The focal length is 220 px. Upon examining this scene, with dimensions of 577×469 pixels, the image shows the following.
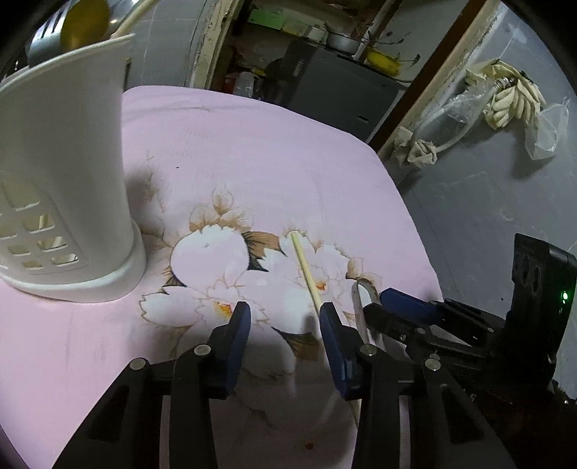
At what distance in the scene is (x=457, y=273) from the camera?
545 millimetres

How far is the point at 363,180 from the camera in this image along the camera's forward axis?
0.280m

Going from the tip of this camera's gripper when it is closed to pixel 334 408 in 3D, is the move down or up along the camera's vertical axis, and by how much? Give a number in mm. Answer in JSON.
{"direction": "down", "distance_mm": 63}

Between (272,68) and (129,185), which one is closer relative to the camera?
(129,185)

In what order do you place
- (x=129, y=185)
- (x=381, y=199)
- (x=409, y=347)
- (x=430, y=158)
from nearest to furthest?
(x=409, y=347), (x=129, y=185), (x=381, y=199), (x=430, y=158)

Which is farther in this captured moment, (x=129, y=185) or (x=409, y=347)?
(x=129, y=185)

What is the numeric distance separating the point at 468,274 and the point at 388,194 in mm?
482

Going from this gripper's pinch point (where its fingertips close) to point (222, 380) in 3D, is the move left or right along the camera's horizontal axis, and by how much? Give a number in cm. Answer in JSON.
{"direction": "left", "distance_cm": 2.0}

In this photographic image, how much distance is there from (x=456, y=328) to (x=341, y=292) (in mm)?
108

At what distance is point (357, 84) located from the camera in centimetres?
77.4

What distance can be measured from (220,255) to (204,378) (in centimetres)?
8.9

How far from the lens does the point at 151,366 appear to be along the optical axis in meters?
0.061

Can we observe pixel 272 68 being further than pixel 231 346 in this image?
Yes

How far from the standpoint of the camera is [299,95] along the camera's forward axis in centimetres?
81.4

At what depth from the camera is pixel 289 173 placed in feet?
0.713

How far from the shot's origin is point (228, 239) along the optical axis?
0.479ft

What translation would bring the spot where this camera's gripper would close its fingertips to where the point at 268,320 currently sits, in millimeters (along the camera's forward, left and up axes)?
(1, 10, -7)

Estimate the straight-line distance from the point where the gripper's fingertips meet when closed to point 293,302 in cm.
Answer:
1.5

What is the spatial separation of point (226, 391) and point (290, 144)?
26.0 cm

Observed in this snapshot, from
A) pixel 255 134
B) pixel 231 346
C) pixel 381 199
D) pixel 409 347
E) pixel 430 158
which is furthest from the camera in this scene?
pixel 430 158

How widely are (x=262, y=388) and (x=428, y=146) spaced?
0.766 m

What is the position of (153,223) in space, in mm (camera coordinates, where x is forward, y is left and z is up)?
(137, 92, 20)

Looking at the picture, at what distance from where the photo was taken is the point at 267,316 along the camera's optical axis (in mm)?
133

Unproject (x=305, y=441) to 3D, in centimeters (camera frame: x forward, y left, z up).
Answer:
(9.3, -1.2, -11.0)

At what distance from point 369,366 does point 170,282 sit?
11.7 centimetres

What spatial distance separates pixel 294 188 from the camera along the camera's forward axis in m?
0.208

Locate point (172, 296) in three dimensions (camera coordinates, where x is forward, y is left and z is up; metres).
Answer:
(0.119, 0.067, -0.027)
